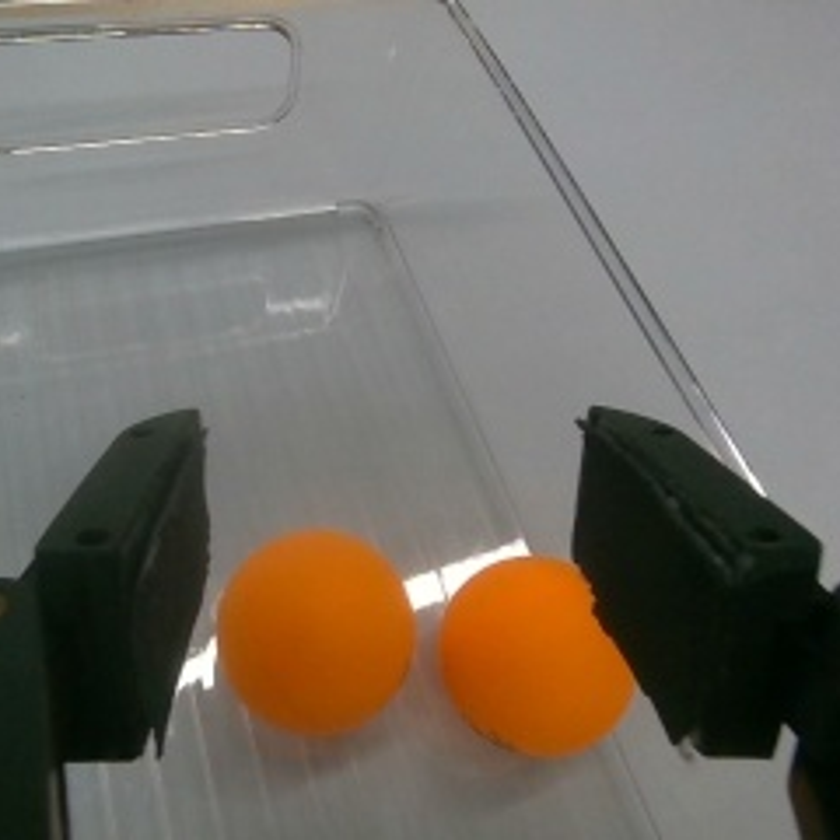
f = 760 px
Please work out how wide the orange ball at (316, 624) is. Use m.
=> It's about 0.041 m across.
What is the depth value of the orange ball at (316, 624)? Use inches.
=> Looks like 6.0 in.
